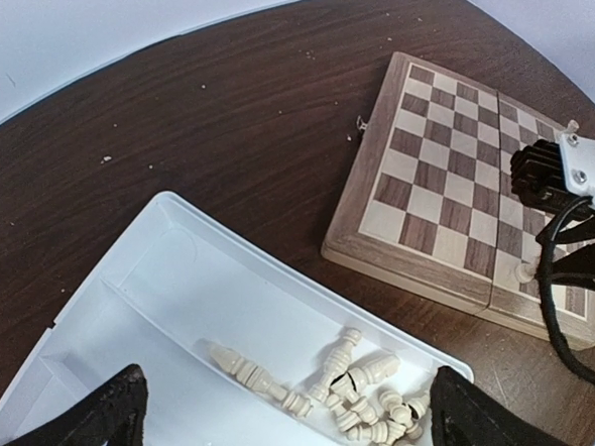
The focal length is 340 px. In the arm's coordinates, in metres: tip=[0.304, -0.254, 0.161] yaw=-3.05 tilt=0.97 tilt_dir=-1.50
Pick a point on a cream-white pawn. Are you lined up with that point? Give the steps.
Cream-white pawn: at (249, 374)
Where the gripper would land if it went straight down: (284, 395)
Error right in the image ≈ -0.023 m
Error up in the image ≈ 0.014 m
Image right, in the arm's axes = (cos(yaw), sin(yaw)) = (cos(-3.05), sin(-3.05)) = (-0.996, -0.091)
Image up, in the arm's axes = (-sin(yaw), cos(yaw)) = (0.091, -0.996)
Move = error right · image right + error up · image up = -0.023 · (-0.996, -0.091) + 0.014 · (0.091, -0.996) = (0.024, -0.012) m
Goal = tip + move = (0.304, -0.254) + (0.024, -0.012) = (0.328, -0.266) m
Length of the move = √(0.024² + (-0.012)²) = 0.027 m
Lined up (within 0.02 m)? 0.027 ≥ 0.02, so no
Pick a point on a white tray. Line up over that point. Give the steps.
White tray: at (180, 284)
Where the gripper would land if it went straight down: (284, 395)
Error right in the image ≈ -0.082 m
Error up in the image ≈ 0.082 m
Image right, in the arm's axes = (cos(yaw), sin(yaw)) = (cos(-3.05), sin(-3.05)) = (-0.996, -0.091)
Image up, in the arm's axes = (-sin(yaw), cos(yaw)) = (0.091, -0.996)
Move = error right · image right + error up · image up = -0.082 · (-0.996, -0.091) + 0.082 · (0.091, -0.996) = (0.089, -0.074) m
Goal = tip + move = (0.304, -0.254) + (0.089, -0.074) = (0.393, -0.328) m
Length of the move = √(0.089² + (-0.074)²) = 0.116 m
Lined up to begin with (within 0.02 m)? 0.116 ≥ 0.02, so no
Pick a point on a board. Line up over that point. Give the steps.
Board: at (429, 221)
Where the gripper would land if it went straight down: (284, 395)
Error right in the image ≈ 0.119 m
Error up in the image ≈ 0.130 m
Image right, in the arm's axes = (cos(yaw), sin(yaw)) = (cos(-3.05), sin(-3.05)) = (-0.996, -0.091)
Image up, in the arm's axes = (-sin(yaw), cos(yaw)) = (0.091, -0.996)
Move = error right · image right + error up · image up = 0.119 · (-0.996, -0.091) + 0.130 · (0.091, -0.996) = (-0.107, -0.140) m
Goal = tip + move = (0.304, -0.254) + (-0.107, -0.140) = (0.197, -0.394) m
Length of the move = √((-0.107)² + (-0.140)²) = 0.176 m
Lined up to begin with (within 0.02 m)? 0.176 ≥ 0.02, so no
